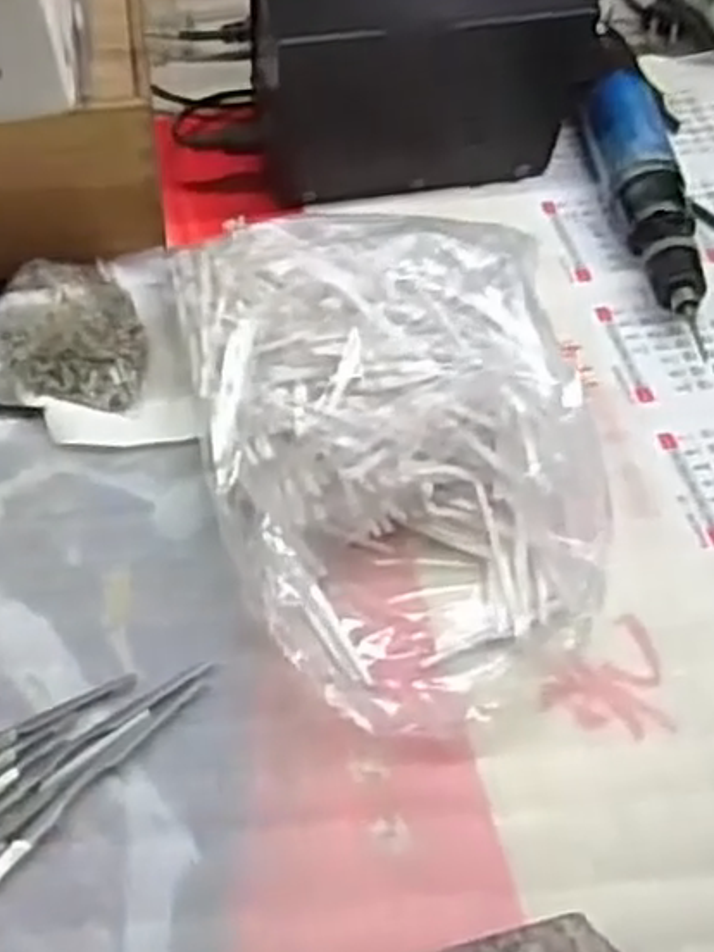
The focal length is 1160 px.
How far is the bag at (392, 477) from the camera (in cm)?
48.0
